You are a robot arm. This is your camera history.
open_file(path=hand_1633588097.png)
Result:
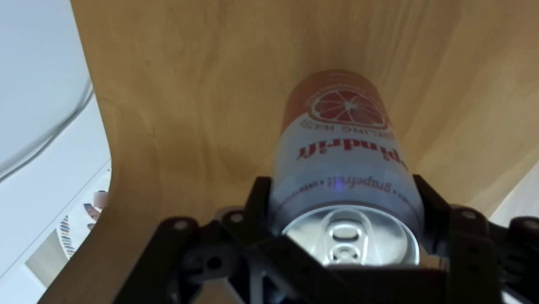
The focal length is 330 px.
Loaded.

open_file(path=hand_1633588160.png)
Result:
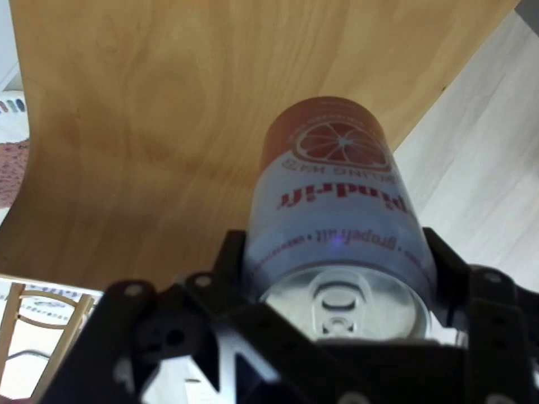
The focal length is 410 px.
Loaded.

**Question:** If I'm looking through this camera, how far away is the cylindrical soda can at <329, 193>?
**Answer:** around 13.6 cm

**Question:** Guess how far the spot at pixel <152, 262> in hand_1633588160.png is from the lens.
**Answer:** around 43.6 cm

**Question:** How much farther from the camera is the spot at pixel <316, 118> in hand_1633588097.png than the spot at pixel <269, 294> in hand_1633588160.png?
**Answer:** 3.0 cm

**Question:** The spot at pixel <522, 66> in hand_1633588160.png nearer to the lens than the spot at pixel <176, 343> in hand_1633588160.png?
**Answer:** no

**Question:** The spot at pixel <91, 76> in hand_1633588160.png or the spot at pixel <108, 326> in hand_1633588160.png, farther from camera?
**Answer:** the spot at pixel <91, 76> in hand_1633588160.png

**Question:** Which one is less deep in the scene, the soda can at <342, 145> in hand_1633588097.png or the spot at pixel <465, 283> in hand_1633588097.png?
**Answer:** the spot at pixel <465, 283> in hand_1633588097.png

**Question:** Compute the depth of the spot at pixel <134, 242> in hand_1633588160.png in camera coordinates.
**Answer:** around 43.7 cm

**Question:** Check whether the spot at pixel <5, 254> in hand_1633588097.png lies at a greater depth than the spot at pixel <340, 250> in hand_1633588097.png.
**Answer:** yes

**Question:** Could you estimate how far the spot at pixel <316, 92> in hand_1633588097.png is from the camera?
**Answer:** around 18.2 cm

